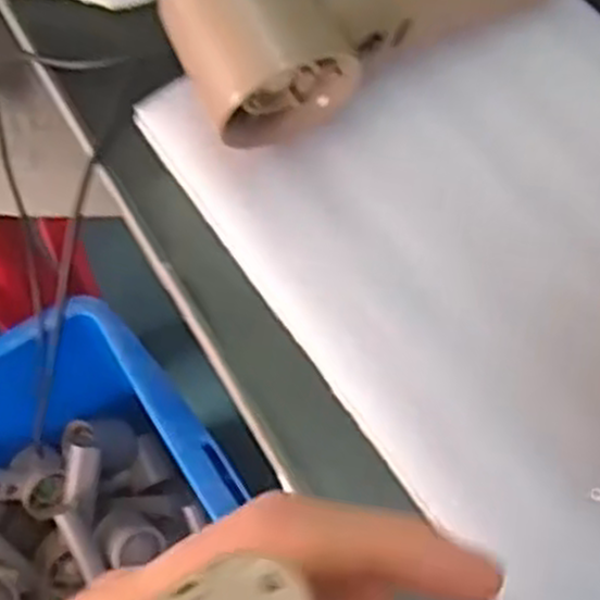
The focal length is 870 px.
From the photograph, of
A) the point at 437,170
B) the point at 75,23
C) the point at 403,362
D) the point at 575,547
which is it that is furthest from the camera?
the point at 75,23

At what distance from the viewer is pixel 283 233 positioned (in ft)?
1.055

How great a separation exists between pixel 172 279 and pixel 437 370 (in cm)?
10.9

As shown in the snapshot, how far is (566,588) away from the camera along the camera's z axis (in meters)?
0.258

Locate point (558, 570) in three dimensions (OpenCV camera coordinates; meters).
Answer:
(0.078, 0.081, 0.261)

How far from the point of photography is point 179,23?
0.316 meters

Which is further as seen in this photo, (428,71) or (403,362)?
(428,71)

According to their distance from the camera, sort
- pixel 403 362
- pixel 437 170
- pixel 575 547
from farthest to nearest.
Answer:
pixel 437 170 > pixel 403 362 > pixel 575 547

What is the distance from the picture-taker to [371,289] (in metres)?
0.307

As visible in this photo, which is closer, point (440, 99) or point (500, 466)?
point (500, 466)

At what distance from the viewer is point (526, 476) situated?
273 millimetres

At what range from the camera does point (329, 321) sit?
0.306 metres

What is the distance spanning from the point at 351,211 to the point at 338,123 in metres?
0.040

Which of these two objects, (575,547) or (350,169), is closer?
(575,547)

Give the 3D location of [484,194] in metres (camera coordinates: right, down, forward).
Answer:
(0.068, -0.039, 0.318)

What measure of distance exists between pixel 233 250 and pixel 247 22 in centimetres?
8.2

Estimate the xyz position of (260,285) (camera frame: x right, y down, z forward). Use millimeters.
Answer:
(-15, -5, 319)

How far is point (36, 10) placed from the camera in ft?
1.285

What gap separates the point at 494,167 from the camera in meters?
0.322

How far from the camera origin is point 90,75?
36.4 cm

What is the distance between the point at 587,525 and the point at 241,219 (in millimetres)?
162

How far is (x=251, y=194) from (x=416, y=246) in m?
0.067
